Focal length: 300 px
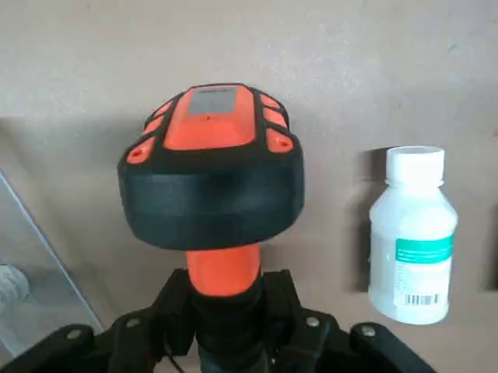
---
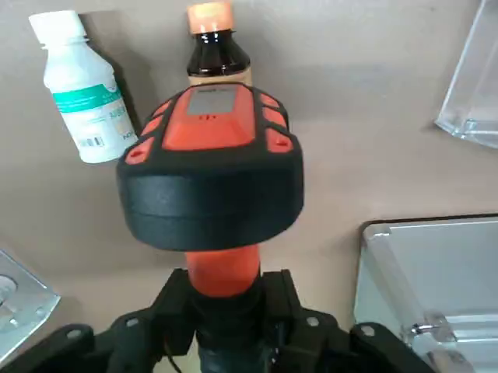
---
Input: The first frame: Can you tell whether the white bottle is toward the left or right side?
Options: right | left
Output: right
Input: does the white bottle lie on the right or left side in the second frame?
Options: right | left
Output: left
